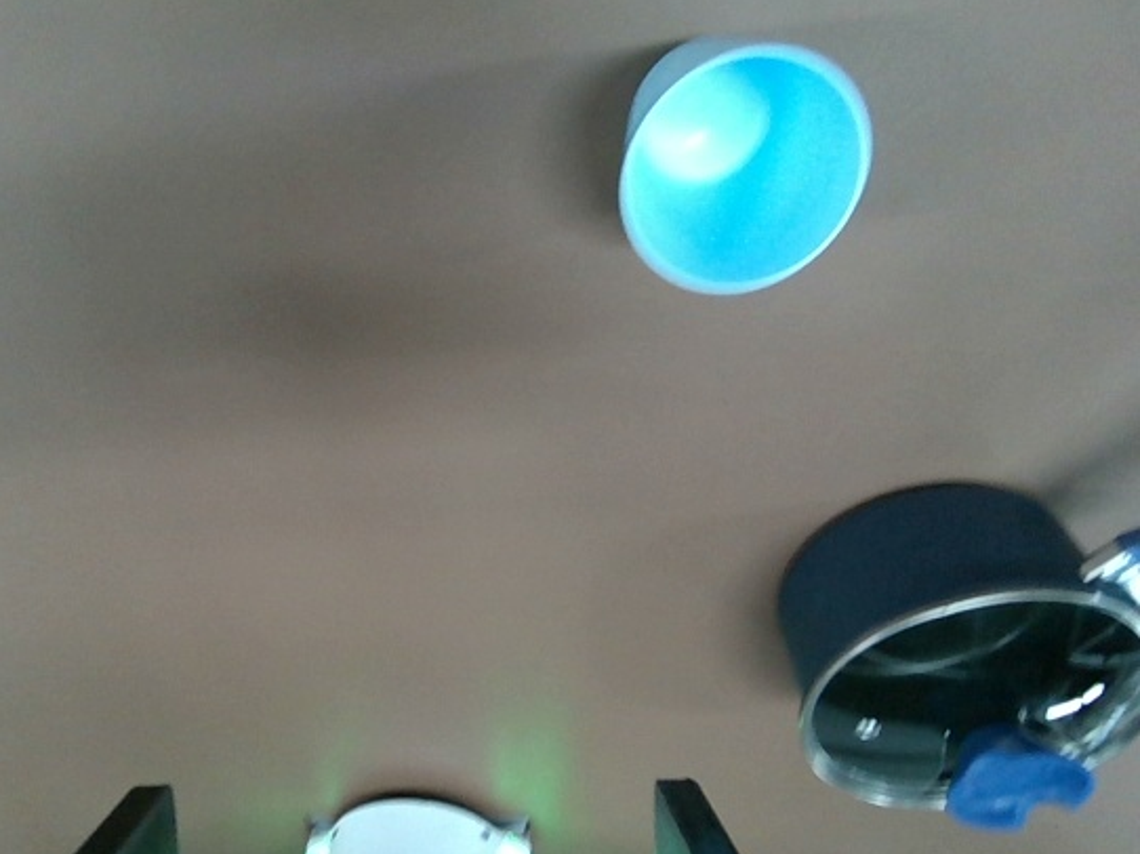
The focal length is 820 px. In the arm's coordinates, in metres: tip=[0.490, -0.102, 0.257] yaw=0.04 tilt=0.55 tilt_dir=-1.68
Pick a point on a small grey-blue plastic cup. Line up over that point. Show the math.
Small grey-blue plastic cup: pixel (749, 135)
Where the gripper would land: (491, 268)
Error right in the image ≈ 0.102 m
Error up in the image ≈ 0.063 m
Image right, in the arm's axes = (cos(yaw), sin(yaw)) = (cos(0.04), sin(0.04)) = (0.999, 0.040)
Image up, in the arm's axes = (-sin(yaw), cos(yaw)) = (-0.040, 0.999)
Move = error right * image right + error up * image up = 0.102 * (0.999, 0.040) + 0.063 * (-0.040, 0.999) = (0.099, 0.067) m
Goal = tip + move = (0.490, -0.102) + (0.099, 0.067) = (0.589, -0.035) m
Distance to move = sqrt(0.099^2 + 0.067^2) = 0.120 m
Lined up to begin with (within 0.02 m)? 0.120 >= 0.02, so no
